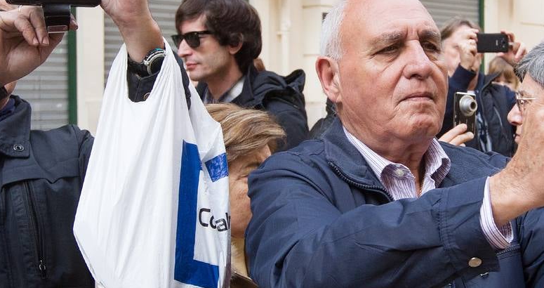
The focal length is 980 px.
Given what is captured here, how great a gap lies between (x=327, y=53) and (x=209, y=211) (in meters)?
0.45

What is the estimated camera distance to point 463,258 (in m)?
1.50

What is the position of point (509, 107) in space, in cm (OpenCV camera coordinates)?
(161, -25, 654)

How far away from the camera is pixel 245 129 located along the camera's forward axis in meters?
2.78

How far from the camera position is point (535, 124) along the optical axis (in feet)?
4.80

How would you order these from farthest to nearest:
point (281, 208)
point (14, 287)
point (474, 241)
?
1. point (14, 287)
2. point (281, 208)
3. point (474, 241)

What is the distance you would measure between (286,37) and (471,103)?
854cm

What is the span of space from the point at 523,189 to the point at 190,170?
842 mm

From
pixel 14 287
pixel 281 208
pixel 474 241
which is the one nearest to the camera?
pixel 474 241

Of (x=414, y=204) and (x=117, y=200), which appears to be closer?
(x=414, y=204)

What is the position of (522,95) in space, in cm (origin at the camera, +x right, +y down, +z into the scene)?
(86, -17, 331)

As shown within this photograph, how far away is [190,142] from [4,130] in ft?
1.57

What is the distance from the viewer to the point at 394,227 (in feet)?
5.05

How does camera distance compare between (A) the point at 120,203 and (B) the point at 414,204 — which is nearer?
(B) the point at 414,204

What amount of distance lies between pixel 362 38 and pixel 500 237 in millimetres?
696

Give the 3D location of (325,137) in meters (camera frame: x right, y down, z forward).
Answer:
(0.12, -0.01, 2.11)

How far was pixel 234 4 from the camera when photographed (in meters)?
4.49

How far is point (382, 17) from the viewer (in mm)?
2052

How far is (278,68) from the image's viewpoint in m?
13.0

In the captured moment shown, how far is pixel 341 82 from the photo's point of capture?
2.12m

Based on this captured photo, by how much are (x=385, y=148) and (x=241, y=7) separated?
2.57m

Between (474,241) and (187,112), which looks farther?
(187,112)

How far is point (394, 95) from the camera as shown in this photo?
2.01 meters
